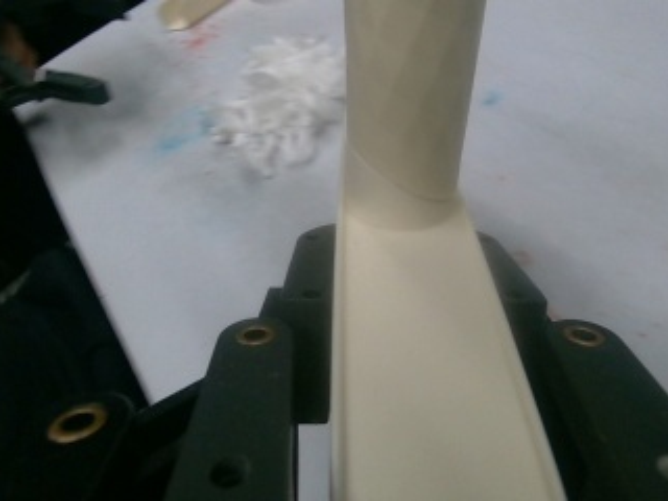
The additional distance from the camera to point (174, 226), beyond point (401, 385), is 20.1 cm.
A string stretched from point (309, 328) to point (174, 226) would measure 20.9 cm.
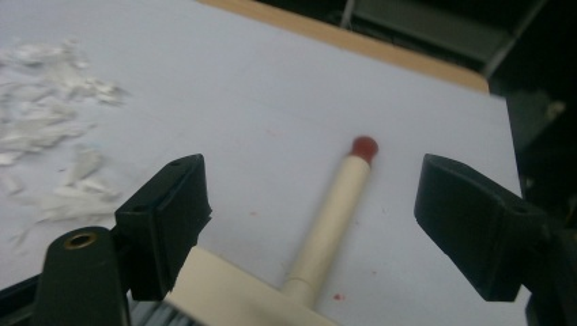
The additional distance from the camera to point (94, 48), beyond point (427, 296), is 11.4 cm.
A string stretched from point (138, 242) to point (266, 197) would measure 15.0 cm.
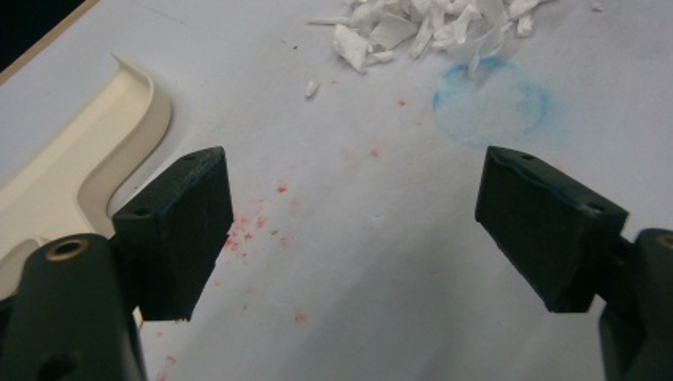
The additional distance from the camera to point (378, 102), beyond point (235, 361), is 3.7 cm.
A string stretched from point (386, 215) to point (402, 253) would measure 1.7 cm.
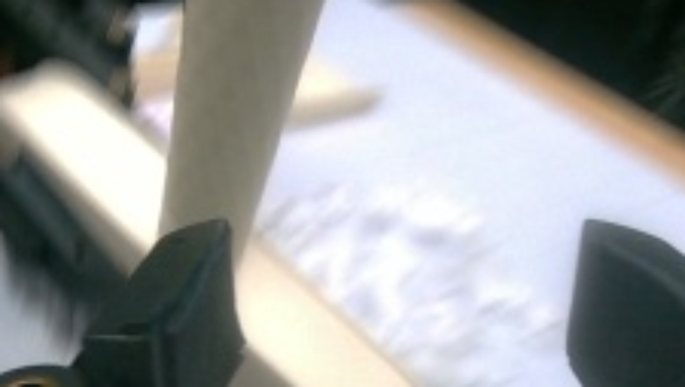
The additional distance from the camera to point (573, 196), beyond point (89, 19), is 24.1 cm.
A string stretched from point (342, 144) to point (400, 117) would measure 6.6 cm.
